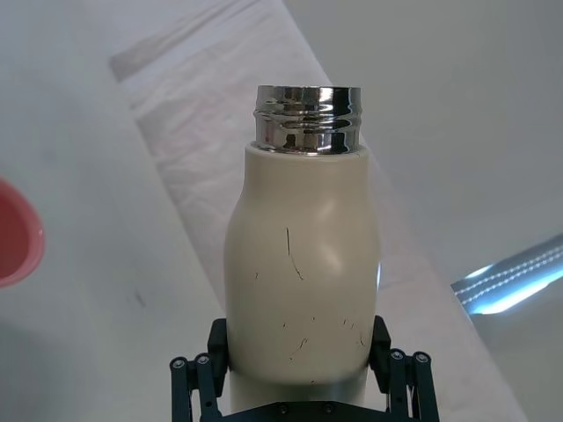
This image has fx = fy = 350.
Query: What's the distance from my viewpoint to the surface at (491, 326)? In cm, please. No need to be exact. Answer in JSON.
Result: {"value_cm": 72}
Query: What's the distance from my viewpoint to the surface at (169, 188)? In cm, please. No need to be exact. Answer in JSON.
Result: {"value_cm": 62}
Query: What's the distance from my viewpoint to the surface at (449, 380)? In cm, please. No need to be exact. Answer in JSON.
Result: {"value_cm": 50}
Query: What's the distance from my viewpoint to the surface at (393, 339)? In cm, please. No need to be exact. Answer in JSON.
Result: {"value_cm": 52}
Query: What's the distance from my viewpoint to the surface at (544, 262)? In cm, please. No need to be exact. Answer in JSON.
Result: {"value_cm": 67}
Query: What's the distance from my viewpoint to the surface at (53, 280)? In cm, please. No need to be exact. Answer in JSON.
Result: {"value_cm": 28}
